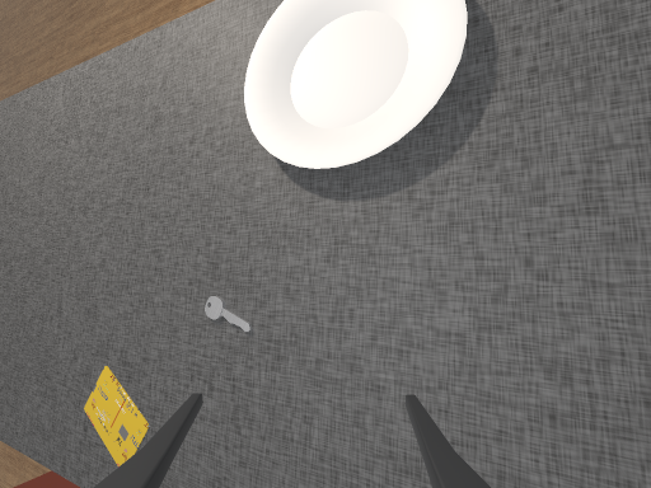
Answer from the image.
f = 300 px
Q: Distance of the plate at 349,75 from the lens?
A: about 0.23m
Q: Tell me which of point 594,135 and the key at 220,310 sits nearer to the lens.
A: point 594,135
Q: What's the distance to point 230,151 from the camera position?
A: about 0.27m
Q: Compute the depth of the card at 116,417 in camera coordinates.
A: about 0.28m
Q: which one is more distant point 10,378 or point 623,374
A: point 10,378
